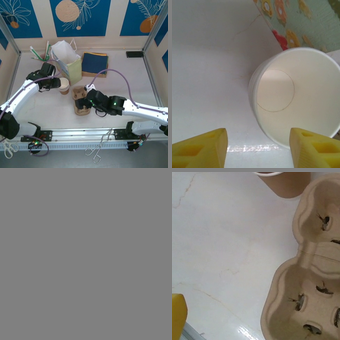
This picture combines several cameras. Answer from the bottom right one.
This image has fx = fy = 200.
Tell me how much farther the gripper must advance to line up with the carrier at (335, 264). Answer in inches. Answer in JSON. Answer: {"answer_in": 4.1}
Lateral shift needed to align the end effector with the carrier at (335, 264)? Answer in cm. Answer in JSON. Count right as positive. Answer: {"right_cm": 5.2}
